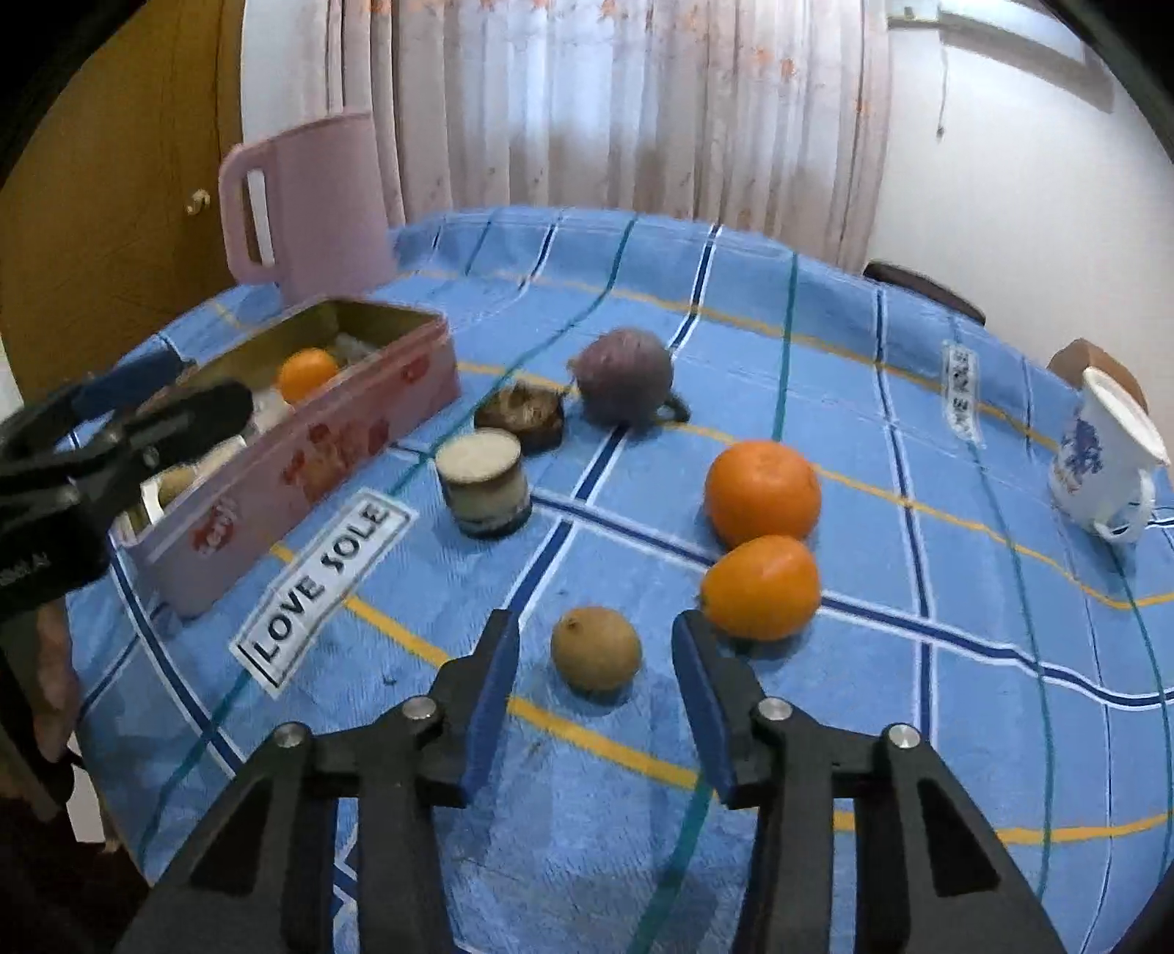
Query: Measuring x from the photo's centre, increasing to the right, is the pink tin box at pixel x=309, y=470's horizontal error negative or positive?
Options: positive | negative
Result: negative
Query: Assuming they are the same real size, which would fill more of this camera's frame, the oval orange fruit at pixel x=760, y=588 or the purple fruit at pixel x=624, y=375?
Options: the purple fruit | the oval orange fruit
Result: the oval orange fruit
